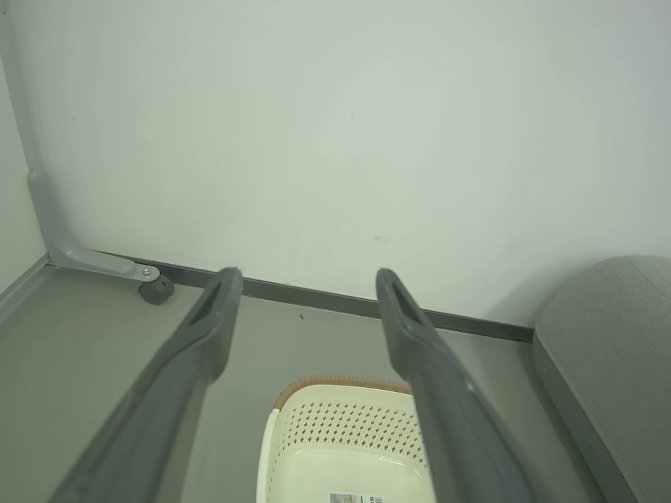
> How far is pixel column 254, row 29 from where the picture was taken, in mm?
Somewhere near 473 mm.
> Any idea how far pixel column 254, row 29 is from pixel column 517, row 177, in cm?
It comes to 48.9 cm.
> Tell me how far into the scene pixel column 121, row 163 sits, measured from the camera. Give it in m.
Close to 0.565 m.
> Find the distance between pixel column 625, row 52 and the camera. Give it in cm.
I'd say 50.7 cm.
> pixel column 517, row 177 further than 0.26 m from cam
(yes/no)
Yes.
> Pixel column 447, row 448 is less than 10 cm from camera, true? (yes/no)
Yes.
